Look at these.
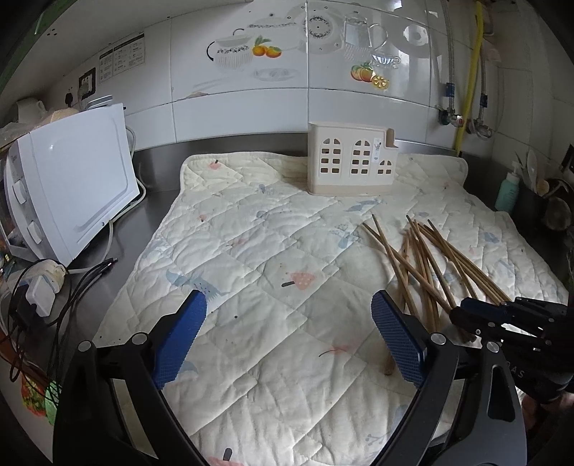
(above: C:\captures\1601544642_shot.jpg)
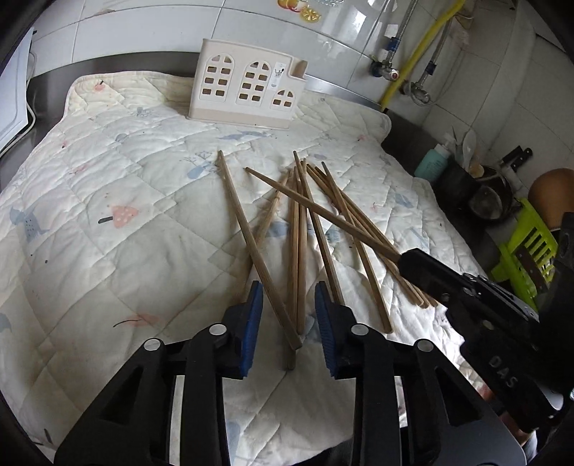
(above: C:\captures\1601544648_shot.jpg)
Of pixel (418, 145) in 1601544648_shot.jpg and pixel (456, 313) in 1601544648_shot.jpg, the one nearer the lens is pixel (456, 313) in 1601544648_shot.jpg.
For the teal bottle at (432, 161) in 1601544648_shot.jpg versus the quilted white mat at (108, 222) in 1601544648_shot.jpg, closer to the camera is the quilted white mat.
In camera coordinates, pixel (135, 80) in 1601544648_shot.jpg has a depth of 0.264m.
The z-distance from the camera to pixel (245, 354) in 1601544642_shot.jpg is 0.168m.
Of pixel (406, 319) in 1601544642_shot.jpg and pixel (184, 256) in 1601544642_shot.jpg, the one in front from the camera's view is pixel (406, 319) in 1601544642_shot.jpg.
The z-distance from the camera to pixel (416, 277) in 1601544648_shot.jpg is 0.117m.
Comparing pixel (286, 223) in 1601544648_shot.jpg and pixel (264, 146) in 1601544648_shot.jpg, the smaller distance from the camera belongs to pixel (286, 223) in 1601544648_shot.jpg.
